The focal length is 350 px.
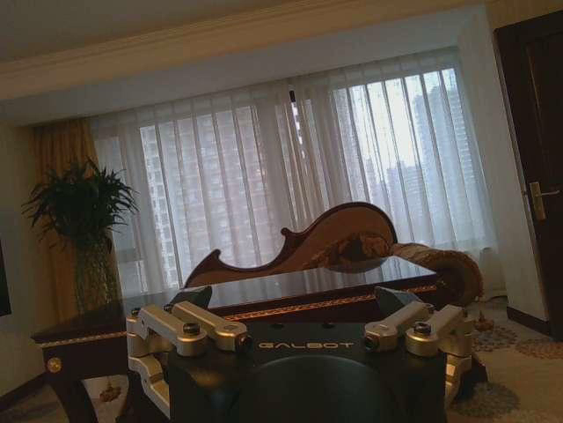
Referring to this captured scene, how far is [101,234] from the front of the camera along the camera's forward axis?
2.66 meters

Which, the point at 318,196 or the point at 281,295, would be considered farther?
the point at 318,196

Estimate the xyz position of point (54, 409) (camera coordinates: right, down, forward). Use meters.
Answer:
(-1.552, 1.360, 2.376)

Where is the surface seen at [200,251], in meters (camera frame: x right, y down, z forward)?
(-0.742, 0.359, 3.295)

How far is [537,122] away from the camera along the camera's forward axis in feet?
6.95

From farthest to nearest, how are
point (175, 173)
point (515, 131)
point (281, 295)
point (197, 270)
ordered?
1. point (175, 173)
2. point (197, 270)
3. point (515, 131)
4. point (281, 295)

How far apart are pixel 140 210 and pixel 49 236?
84.9 centimetres

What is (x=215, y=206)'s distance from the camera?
3300mm

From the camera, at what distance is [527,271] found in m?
2.33

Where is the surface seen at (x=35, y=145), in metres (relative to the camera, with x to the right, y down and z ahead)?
(-2.320, -0.653, 3.265)

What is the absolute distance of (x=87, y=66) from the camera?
8.097 feet

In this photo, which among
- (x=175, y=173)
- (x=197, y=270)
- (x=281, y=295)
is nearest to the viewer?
(x=281, y=295)

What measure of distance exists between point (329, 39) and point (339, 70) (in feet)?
2.94

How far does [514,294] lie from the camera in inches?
100.12

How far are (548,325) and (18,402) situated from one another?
12.616 ft

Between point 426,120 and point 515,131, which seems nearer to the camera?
point 515,131

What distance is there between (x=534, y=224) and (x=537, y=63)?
995 mm

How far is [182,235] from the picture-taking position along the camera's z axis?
130.39 inches

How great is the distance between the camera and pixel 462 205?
3.16 m

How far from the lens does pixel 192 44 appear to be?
7.910ft

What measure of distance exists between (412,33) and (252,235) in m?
2.11

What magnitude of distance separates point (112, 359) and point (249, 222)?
2.33m

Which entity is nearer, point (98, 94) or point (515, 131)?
point (515, 131)
